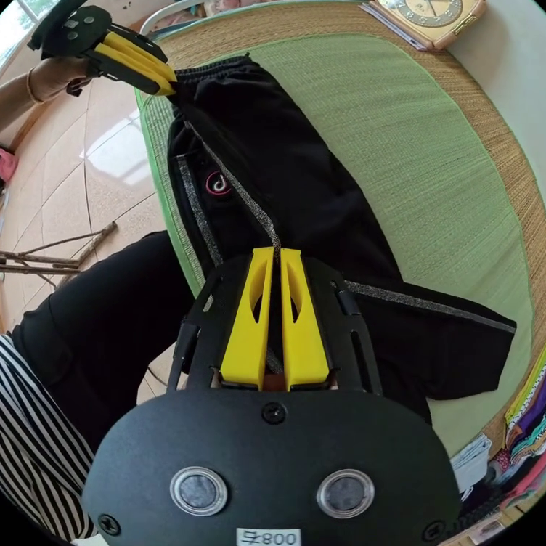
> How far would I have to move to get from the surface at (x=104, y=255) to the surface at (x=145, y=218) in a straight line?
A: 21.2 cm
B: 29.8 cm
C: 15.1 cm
B: 29.8 cm
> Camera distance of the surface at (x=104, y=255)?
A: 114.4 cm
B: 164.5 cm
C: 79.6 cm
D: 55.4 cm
C: 79.6 cm
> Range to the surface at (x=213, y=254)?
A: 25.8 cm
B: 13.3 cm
A: 25.8 cm
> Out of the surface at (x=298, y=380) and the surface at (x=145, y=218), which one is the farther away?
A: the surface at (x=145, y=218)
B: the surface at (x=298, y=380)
A: the surface at (x=145, y=218)
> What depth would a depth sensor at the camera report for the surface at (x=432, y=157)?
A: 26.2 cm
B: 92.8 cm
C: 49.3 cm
A: 26.2 cm
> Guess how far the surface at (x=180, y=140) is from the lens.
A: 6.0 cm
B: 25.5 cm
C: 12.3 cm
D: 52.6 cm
B: 25.5 cm
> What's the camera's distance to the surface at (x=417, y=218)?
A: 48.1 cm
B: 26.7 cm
B: 26.7 cm
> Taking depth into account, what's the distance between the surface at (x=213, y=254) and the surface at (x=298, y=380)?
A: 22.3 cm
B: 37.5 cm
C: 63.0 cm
A: 22.3 cm
